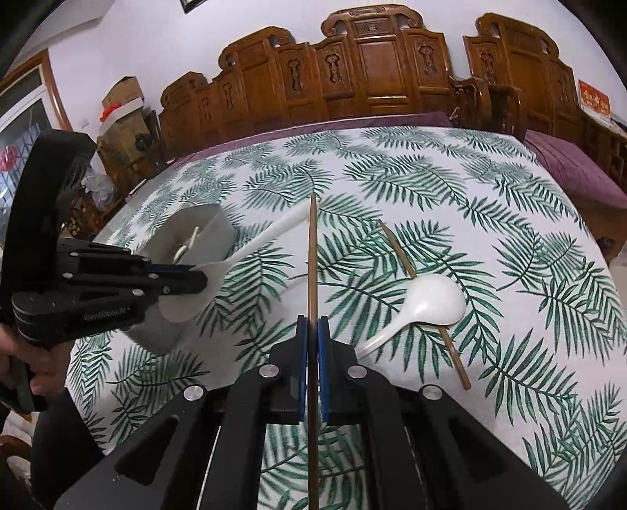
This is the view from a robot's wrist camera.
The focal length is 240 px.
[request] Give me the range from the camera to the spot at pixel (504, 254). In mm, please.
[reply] 198 millimetres
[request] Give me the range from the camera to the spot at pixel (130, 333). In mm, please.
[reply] 186 millimetres
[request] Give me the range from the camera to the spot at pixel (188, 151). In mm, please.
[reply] 1575 millimetres
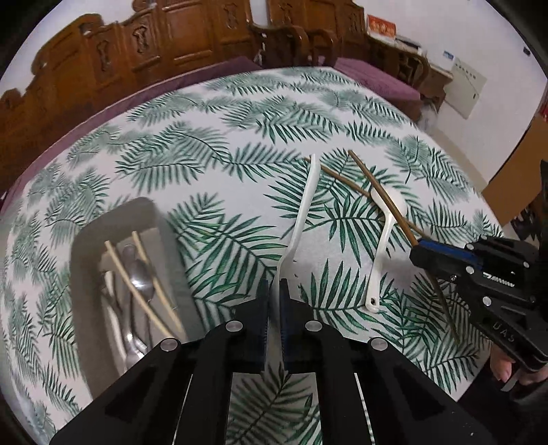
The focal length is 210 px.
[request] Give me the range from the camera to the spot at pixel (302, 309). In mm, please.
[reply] 93 millimetres
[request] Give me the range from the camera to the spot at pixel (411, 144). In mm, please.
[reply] 322 millimetres
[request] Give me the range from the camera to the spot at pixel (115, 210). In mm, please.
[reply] 174 millimetres
